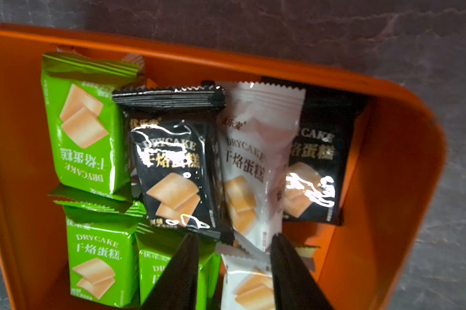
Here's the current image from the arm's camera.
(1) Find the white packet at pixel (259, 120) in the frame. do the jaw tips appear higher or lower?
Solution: Lower
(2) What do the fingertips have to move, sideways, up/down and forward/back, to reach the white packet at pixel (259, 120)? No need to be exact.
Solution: Right by 1 cm, then up by 4 cm, then forward by 3 cm
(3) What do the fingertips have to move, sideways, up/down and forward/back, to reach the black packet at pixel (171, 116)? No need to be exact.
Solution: Left by 3 cm, then up by 4 cm, then forward by 4 cm
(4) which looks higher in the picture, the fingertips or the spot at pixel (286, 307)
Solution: The fingertips
